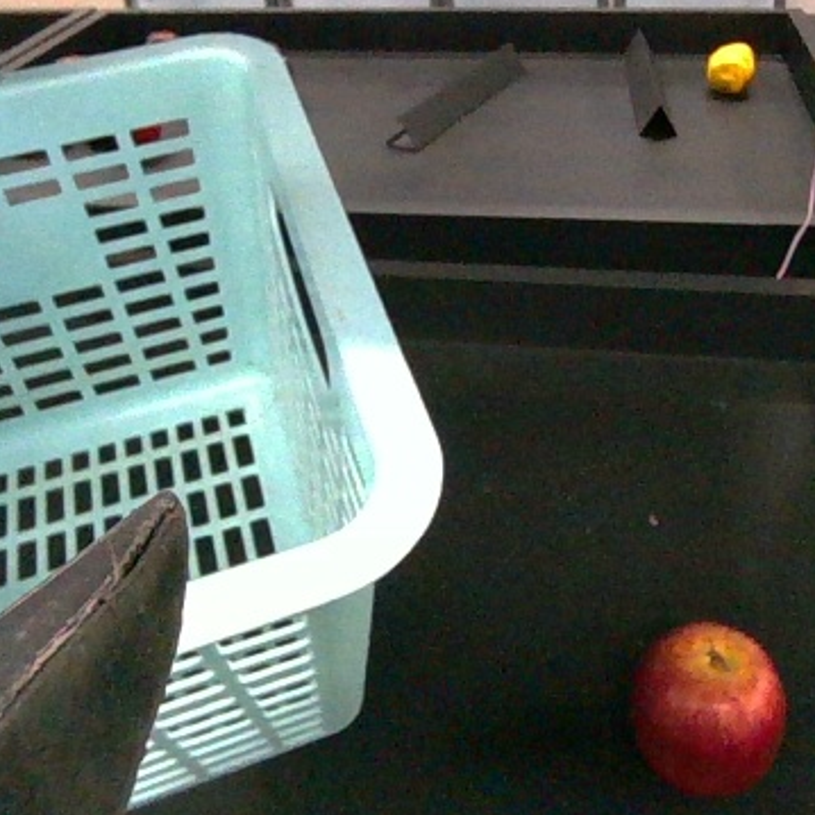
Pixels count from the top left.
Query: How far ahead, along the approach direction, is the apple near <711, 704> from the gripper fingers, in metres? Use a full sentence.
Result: Depth-wise, along the approach, the apple near <711, 704> lies in front of the fingers by 0.222 m.
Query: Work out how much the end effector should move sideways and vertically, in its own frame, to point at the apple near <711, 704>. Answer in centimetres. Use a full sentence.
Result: Aligning the claw with the apple near <711, 704> in the tool frame takes 10.6 cm to the right and 32.1 cm down.
